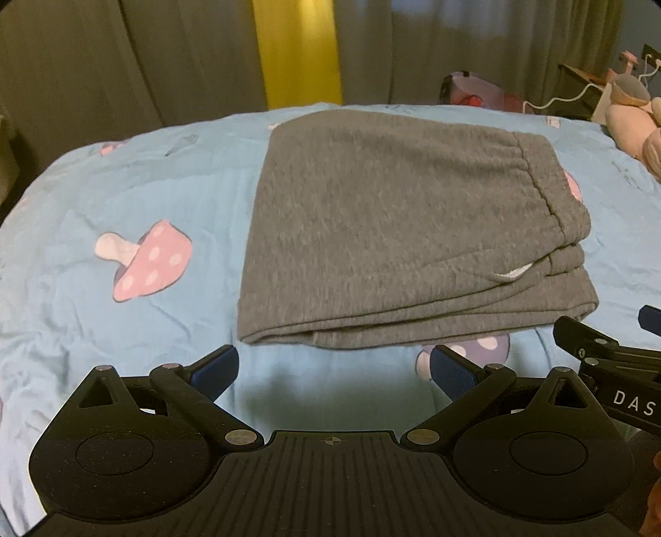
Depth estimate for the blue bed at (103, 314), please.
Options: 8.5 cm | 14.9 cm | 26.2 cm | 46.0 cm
26.2 cm

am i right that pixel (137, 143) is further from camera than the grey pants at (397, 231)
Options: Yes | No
Yes

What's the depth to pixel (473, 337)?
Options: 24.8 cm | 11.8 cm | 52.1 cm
24.8 cm

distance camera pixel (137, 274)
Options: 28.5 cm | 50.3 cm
28.5 cm

